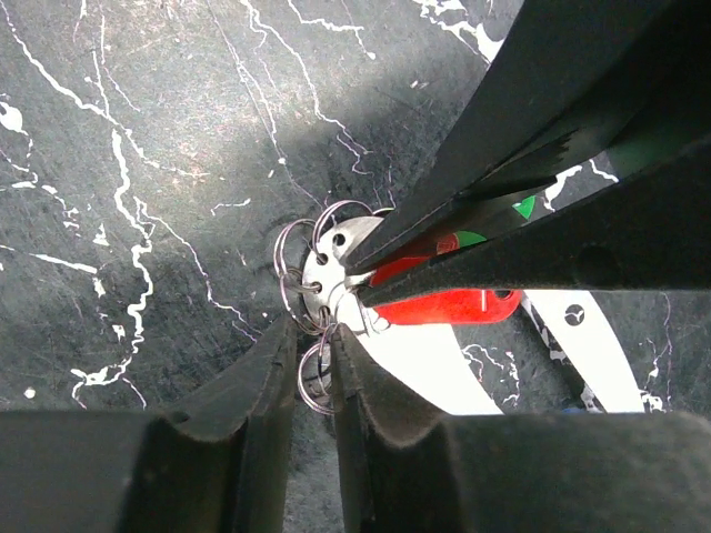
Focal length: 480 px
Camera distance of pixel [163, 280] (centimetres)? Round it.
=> approx. 15 cm
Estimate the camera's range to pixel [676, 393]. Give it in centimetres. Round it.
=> approx. 21 cm
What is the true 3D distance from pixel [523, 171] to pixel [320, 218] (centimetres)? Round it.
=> approx. 7 cm
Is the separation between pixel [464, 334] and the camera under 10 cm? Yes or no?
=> no
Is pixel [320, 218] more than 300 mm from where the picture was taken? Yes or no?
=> no
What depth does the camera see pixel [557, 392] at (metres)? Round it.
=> approx. 0.19 m
